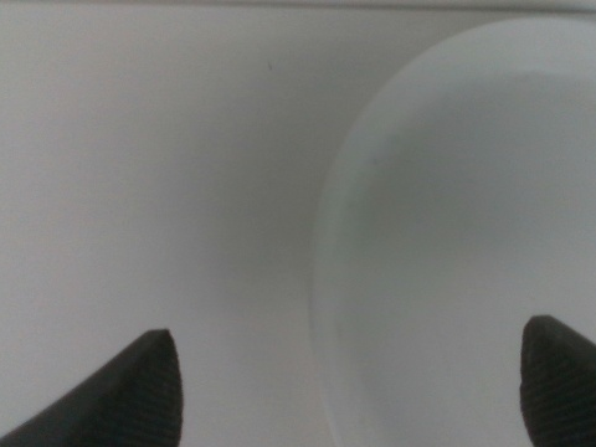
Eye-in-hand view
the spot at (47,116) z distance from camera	19.0 cm
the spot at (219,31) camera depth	21.2 cm
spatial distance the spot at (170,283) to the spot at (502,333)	11.5 cm
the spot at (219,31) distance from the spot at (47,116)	6.7 cm
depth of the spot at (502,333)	19.6 cm
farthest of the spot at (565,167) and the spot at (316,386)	The spot at (565,167)
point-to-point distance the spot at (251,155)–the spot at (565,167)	12.6 cm
